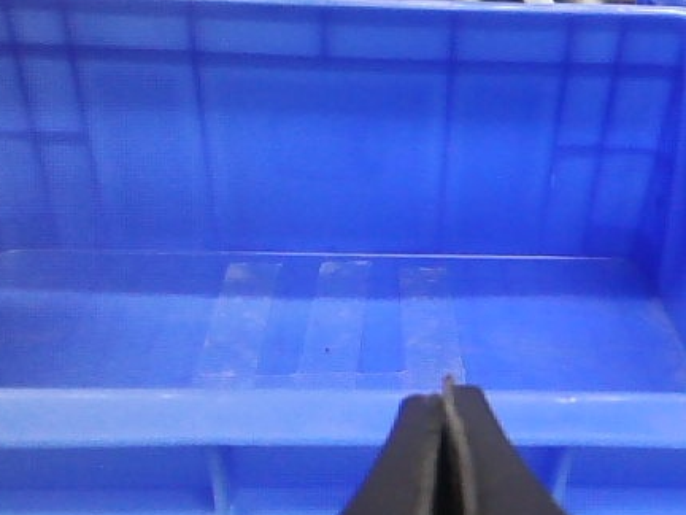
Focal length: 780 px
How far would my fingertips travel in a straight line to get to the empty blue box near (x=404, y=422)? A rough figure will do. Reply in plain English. roughly 2 centimetres
